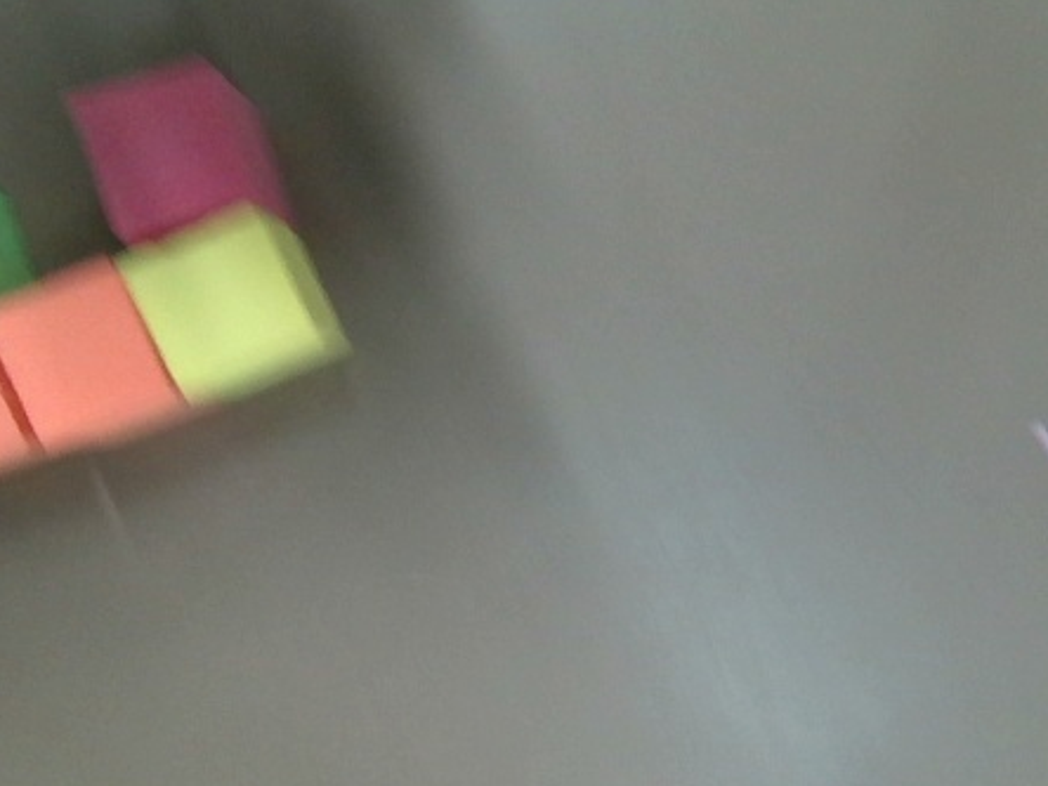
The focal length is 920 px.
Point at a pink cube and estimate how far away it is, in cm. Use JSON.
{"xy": [178, 140], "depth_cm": 37.2}
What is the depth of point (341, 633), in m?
0.457
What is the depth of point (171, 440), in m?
0.441
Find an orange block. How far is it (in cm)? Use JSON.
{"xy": [71, 341], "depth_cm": 37.0}
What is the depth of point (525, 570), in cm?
46.1
